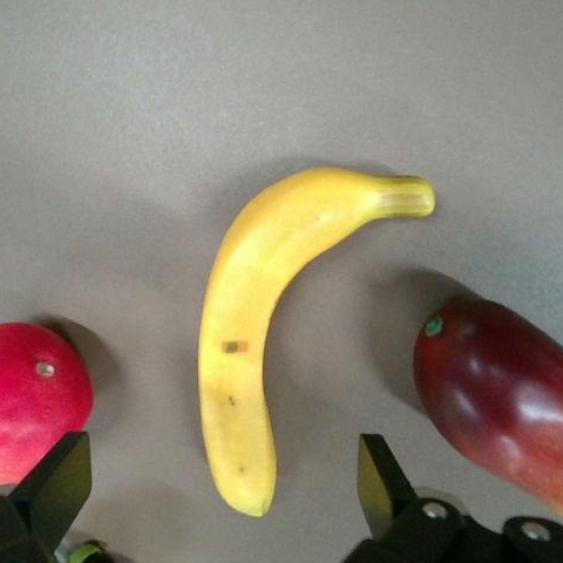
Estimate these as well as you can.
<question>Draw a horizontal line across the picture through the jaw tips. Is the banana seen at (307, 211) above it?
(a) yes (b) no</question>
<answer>a</answer>
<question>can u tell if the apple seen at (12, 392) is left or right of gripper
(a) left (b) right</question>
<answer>a</answer>
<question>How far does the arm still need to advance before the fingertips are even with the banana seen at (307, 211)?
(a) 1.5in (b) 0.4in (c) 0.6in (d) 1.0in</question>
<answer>a</answer>
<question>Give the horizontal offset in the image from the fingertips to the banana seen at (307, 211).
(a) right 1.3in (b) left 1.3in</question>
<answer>a</answer>
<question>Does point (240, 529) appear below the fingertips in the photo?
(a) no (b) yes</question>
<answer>b</answer>
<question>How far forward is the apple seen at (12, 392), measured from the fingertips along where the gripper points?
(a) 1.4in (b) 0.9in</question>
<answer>a</answer>
